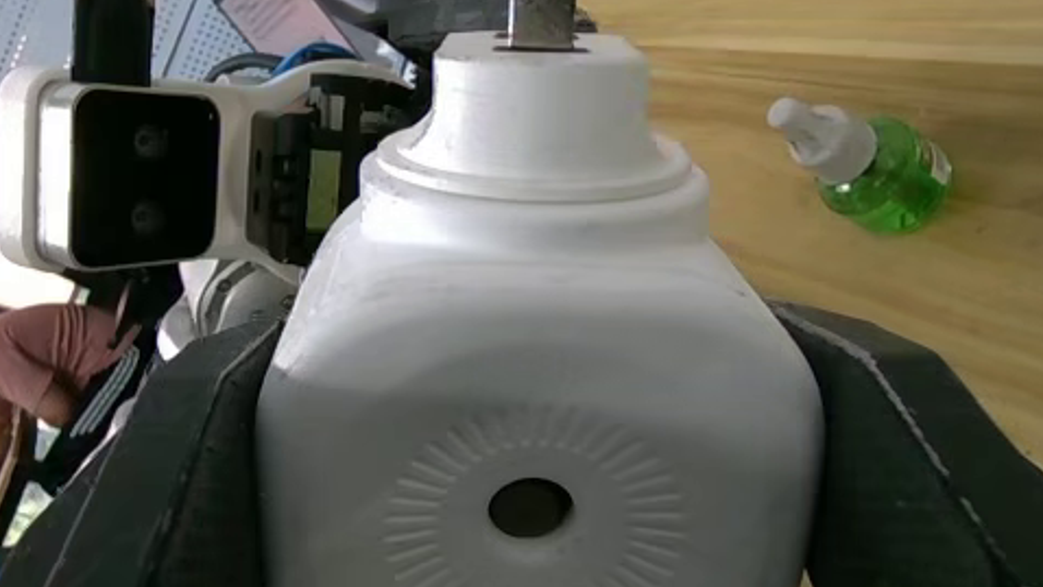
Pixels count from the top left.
Which item is bigger in physical size, the green bottle or the white cap at 832,145? -> green bottle
Would the white cap at 832,145 have to shift to the right or to the left to be centred horizontally in the shot? -> left
If we moved the green bottle instead of the camera, which way sideways would it need to go to be horizontally centred in the photo? -> left
